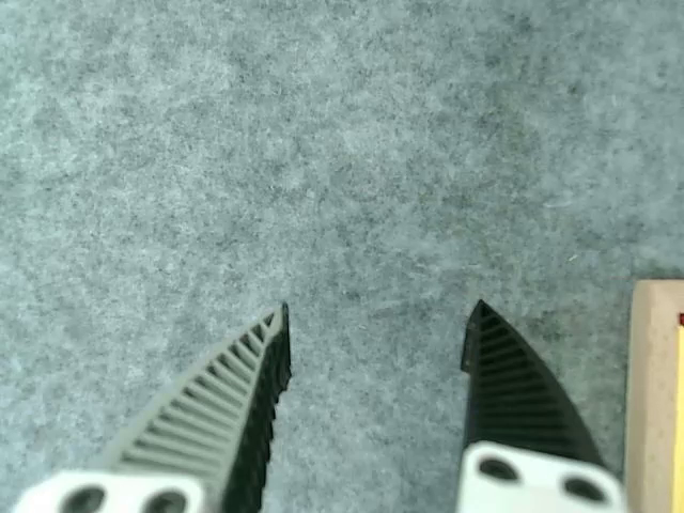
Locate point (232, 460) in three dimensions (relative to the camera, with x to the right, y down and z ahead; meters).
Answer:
(-0.017, 0.032, 0.076)

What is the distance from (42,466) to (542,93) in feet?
0.644

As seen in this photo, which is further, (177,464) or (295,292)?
(295,292)

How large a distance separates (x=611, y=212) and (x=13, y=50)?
0.639ft

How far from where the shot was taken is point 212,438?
0.267 ft

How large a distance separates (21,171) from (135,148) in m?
0.035

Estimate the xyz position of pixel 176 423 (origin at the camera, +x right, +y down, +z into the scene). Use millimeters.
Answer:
(-29, 29, 85)

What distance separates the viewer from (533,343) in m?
0.156

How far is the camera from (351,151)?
152 mm

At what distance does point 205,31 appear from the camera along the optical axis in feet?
0.490

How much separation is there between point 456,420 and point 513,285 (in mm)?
47

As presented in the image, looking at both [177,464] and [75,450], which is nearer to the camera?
[177,464]

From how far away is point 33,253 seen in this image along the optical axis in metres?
0.147

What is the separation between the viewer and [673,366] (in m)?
0.149

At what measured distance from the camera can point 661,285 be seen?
14.9 centimetres

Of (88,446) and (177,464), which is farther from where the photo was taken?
(88,446)

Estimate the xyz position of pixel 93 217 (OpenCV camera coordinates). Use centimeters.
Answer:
(-7.5, -1.2, 14.8)

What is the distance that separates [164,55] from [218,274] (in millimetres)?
69

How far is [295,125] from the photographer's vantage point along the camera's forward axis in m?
0.151

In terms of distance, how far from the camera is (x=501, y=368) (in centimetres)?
9.8

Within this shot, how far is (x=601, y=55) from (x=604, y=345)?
0.094 m
